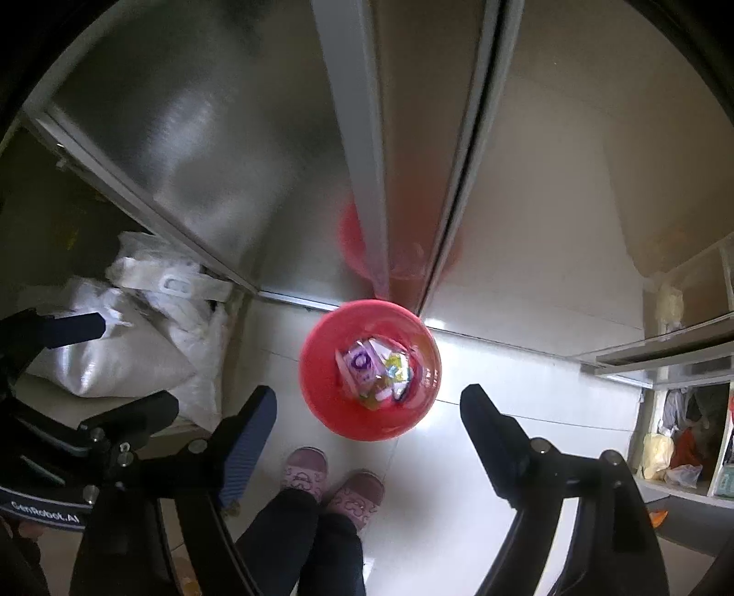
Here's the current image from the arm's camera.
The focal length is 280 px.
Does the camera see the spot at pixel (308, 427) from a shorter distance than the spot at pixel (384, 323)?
No
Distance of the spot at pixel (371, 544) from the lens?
538 mm
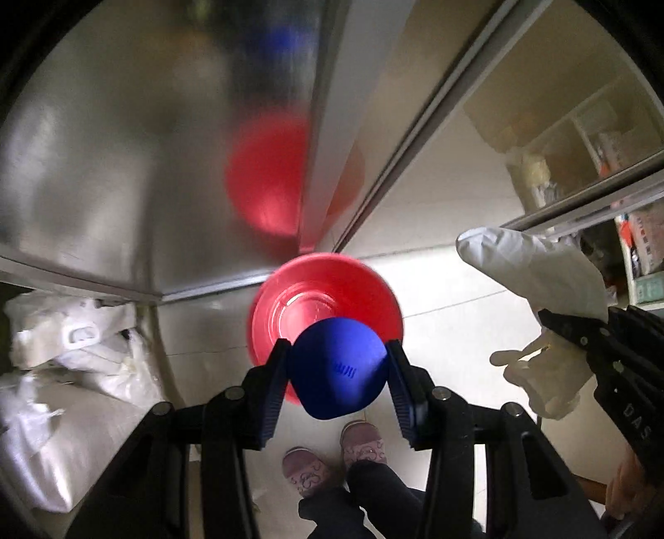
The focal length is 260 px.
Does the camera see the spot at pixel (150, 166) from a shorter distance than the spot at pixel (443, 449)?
No
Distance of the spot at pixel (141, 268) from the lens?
258 mm
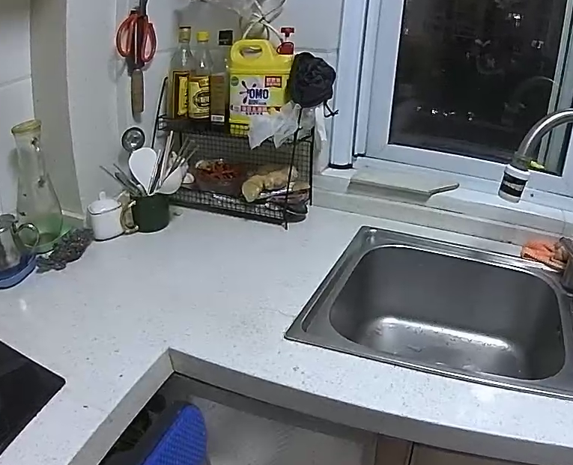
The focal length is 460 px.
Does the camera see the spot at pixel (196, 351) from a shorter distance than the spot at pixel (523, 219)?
Yes
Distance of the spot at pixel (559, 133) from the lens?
905 mm
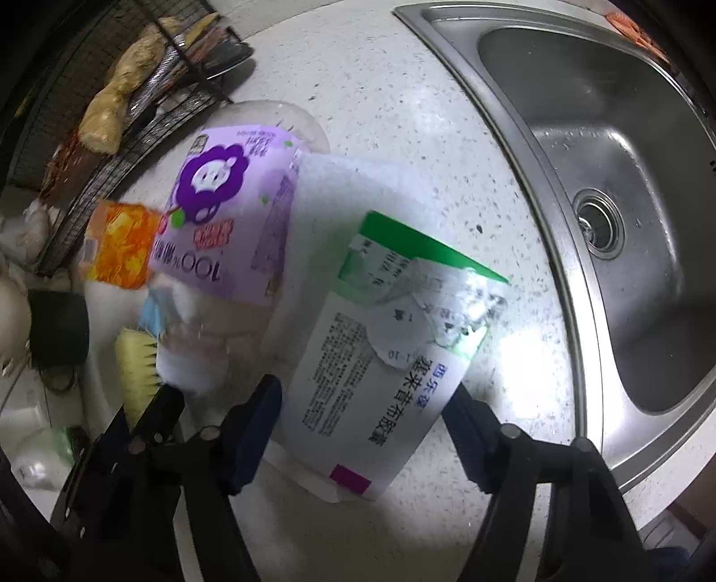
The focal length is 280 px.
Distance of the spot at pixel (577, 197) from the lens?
242 mm
